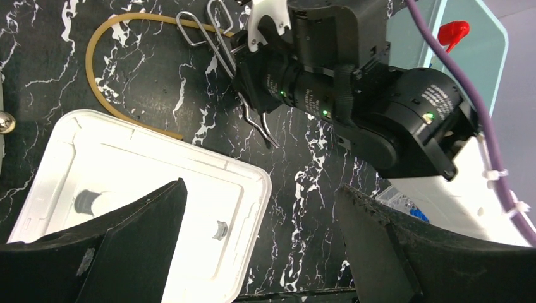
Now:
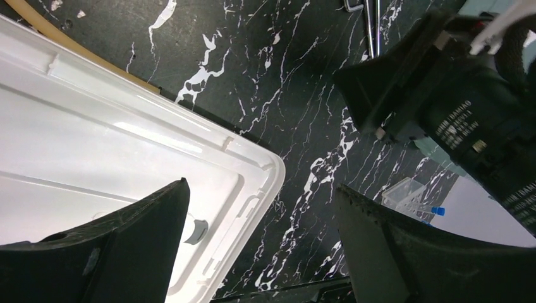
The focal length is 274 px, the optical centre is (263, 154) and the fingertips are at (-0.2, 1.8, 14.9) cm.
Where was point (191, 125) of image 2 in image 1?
[201, 155]
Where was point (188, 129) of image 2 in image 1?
[200, 158]
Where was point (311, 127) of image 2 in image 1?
[284, 149]
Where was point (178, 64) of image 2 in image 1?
[189, 125]
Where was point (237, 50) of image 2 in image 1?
[220, 112]
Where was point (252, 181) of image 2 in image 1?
[251, 190]
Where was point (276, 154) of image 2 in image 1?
[262, 169]
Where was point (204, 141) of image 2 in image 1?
[212, 165]
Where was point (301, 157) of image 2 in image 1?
[284, 172]
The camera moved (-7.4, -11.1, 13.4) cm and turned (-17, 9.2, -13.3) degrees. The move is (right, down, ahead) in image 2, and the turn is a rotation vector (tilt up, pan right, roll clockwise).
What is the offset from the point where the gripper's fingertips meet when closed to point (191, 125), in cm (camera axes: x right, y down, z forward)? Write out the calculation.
Same point in image 1: (201, 155)
Lens distortion: small
Corrected for the turn = (201, 155) rotated by (17, -9.2, 13.3) degrees = (160, 48)
Shift in y = 48 - 125 = -77 px
Pixels from centre = 48 - 154 = -106 px
Depth = (focal length * move down - pixels from centre * move ahead) / shift = (274 * (-11.1) - (-106) * 13.4) / (-77) = (-3041.4 - (-1420.4)) / (-77) = -1621 / (-77) = 21.1 cm
Right of the camera = (x - centre x) * depth / focal length = (191 - 263) * 21.1 / 274 = -5.5 cm
Down from the camera = (y - centre y) * depth / focal length = (125 - 154) * 21.1 / 274 = -2.2 cm
Offset = (right, down, depth) - fingertips = (-5.5, -2.2, 21.1) - (-0.2, 1.8, 14.9) = (-5.3, -4.0, 6.2) cm
Between the fingers? no
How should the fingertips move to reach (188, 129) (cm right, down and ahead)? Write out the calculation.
Same point in image 1: (200, 158)
Lens distortion: small
Corrected for the turn = (200, 158) rotated by (17, -9.2, 13.3) degrees = (158, 51)
Shift in y = 51 - 129 = -78 px
Pixels from centre = 51 - 154 = -103 px
Depth = (focal length * move down - pixels from centre * move ahead) / shift = (274 * (-11.1) - (-103) * 13.4) / (-78) = (-3041.4 - (-1380.2)) / (-78) = -1661.2 / (-78) = 21.3 cm
Right of the camera = (x - centre x) * depth / focal length = (188 - 263) * 21.3 / 274 = -5.8 cm
Down from the camera = (y - centre y) * depth / focal length = (129 - 154) * 21.3 / 274 = -1.9 cm
Offset = (right, down, depth) - fingertips = (-5.8, -1.9, 21.3) - (-0.2, 1.8, 14.9) = (-5.6, -3.7, 6.4) cm
Between the fingers? no
